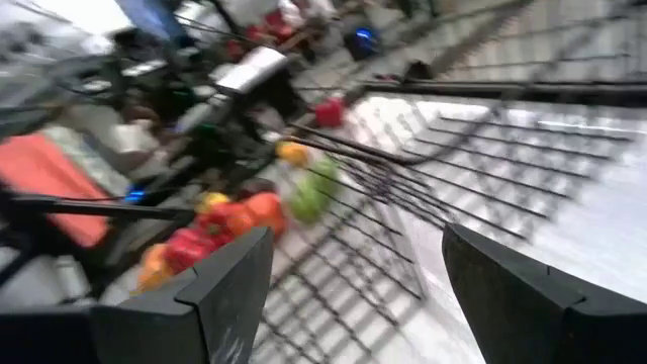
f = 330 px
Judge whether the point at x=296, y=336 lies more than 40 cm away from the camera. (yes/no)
no

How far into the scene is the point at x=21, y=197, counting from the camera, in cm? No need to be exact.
It's roughly 63 cm from the lens.

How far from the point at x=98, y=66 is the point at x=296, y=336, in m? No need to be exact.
Estimated: 0.48 m.

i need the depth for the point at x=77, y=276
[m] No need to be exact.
0.70 m or so.

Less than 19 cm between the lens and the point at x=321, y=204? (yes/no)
no

